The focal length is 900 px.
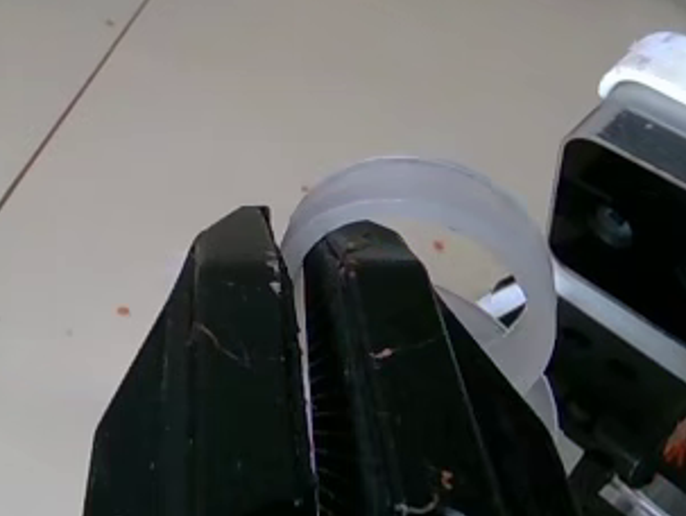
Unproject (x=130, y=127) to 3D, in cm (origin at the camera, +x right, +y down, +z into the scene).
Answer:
(-10.7, -6.5, 43.7)

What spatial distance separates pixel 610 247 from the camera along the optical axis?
168 millimetres

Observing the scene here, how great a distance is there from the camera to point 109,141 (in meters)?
0.425

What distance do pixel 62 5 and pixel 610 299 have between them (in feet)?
1.354

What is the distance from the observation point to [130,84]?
46.3 cm

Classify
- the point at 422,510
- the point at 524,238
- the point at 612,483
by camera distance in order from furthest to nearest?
the point at 612,483
the point at 524,238
the point at 422,510

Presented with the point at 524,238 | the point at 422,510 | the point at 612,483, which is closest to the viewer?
the point at 422,510

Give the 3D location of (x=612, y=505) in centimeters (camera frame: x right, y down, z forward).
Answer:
(4.6, 4.3, 16.9)

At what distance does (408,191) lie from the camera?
0.318ft

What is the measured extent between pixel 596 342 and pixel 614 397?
0.011m

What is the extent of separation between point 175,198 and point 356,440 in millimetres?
357

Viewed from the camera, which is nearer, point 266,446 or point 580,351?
point 266,446

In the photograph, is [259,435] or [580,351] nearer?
[259,435]

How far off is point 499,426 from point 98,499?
3.0 cm

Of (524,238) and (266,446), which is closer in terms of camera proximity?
(266,446)

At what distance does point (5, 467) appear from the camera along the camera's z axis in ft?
0.963

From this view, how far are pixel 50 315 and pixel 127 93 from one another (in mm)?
158

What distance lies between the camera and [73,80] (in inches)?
17.68

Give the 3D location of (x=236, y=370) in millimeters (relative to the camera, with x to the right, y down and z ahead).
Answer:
(-8, 8, 68)

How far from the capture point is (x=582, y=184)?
0.532 ft

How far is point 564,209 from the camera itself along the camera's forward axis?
0.169 metres

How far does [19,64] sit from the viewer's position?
17.49 inches
